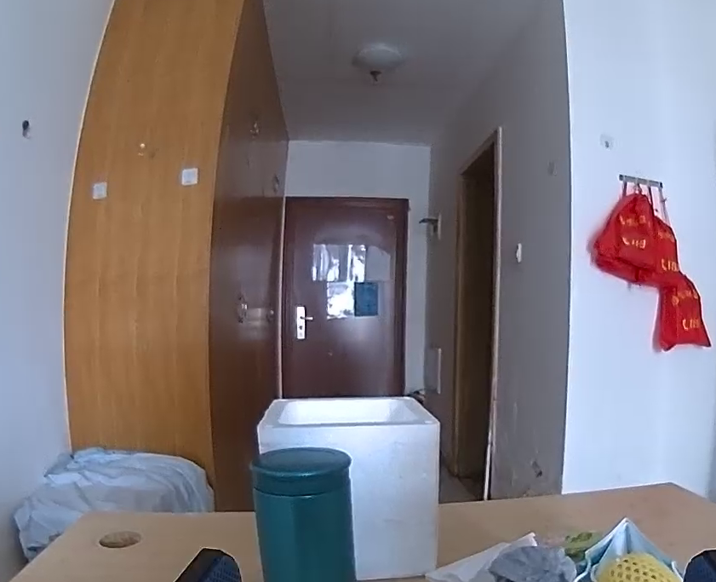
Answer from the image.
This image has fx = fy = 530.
[request] depth of pixel [83, 180]
[A] 1.22 metres
[B] 1.78 metres
[reply] B
[request] Would pixel [598, 208] be more than 3.9 metres from the camera in this shot?
[A] No
[B] Yes
[reply] A
[request] Please determine how far apart pixel [630, 219] and pixel [51, 379] are.
[A] 3.30 metres
[B] 2.13 metres
[C] 5.10 metres
[D] 1.37 metres
[reply] B
[request] Quick check: how far is pixel [83, 180] from pixel [308, 508]?
[A] 0.58 metres
[B] 1.83 metres
[C] 1.03 metres
[D] 3.26 metres
[reply] B
[request] checking depth order, pixel [262, 364] or pixel [426, 538] nearer the camera?
[A] pixel [262, 364]
[B] pixel [426, 538]
[reply] B
[request] What is the distance between the camera and pixel [630, 219]?
[A] 1.69 metres
[B] 0.96 metres
[C] 2.99 metres
[D] 0.54 metres
[reply] A
